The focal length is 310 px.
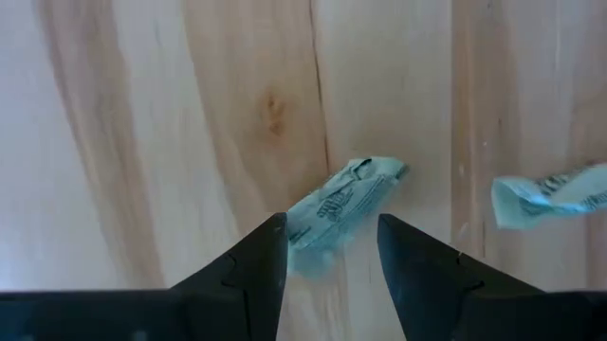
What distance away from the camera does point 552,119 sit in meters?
0.116

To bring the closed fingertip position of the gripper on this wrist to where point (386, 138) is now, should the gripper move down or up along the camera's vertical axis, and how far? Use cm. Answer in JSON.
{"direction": "up", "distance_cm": 3.2}

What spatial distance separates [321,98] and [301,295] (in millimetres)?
79

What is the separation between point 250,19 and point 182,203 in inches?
2.68

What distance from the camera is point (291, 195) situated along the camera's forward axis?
0.377ft

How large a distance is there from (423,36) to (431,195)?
0.058m

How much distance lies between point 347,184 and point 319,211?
14 mm

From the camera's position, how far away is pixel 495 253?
0.130 meters

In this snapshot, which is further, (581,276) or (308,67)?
(581,276)

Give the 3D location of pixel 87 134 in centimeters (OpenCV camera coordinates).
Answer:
(-7.4, -1.3, 10.3)

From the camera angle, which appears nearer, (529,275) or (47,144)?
(47,144)

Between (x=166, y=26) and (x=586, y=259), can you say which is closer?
(x=166, y=26)

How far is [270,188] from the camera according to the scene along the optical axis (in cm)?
11.4

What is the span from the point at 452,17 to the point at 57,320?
0.413 ft

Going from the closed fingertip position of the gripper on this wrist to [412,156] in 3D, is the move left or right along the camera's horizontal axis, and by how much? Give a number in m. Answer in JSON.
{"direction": "right", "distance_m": 0.030}

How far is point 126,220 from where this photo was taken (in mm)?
112

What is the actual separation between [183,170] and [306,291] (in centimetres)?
6.9

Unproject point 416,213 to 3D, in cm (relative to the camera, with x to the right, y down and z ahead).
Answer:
(4.4, 1.6, 12.1)

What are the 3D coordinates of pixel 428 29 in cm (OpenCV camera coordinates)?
(4.2, -4.9, 10.4)

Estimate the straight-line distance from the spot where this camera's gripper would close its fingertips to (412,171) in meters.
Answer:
0.037

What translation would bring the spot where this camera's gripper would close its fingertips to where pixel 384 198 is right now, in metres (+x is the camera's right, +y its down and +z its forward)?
(0.020, -0.010, 0.007)

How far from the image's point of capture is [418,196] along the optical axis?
120 millimetres

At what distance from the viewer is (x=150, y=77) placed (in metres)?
0.101

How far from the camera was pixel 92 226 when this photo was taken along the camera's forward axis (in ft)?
0.366

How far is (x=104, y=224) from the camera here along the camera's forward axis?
11.2 cm
